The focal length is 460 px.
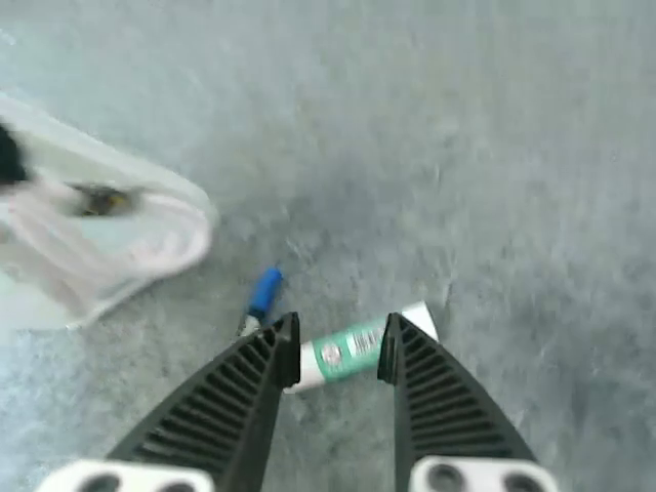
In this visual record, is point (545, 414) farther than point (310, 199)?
No

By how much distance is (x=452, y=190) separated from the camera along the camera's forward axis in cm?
26.1

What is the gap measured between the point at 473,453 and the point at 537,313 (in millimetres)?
157

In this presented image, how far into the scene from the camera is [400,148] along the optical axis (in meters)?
0.282

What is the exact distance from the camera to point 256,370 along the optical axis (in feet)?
0.356

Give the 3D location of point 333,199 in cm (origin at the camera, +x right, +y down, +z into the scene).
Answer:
(-0.2, -2.9, 27.8)

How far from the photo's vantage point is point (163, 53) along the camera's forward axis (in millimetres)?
382

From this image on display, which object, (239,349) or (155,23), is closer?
(239,349)

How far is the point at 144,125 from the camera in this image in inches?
13.80

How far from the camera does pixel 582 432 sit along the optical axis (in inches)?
7.83

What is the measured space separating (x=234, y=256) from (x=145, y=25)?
0.843 ft

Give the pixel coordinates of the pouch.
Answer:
(93, 236)

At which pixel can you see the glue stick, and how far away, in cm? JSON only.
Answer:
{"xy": [359, 350], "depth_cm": 22.3}

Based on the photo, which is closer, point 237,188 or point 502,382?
point 502,382

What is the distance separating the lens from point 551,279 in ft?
0.744

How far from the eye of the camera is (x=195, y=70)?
1.191 feet

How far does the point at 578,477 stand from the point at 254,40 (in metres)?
0.347

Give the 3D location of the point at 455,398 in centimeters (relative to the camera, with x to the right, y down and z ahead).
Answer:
(2.4, 3.1, 9.6)

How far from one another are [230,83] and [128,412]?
0.234 meters
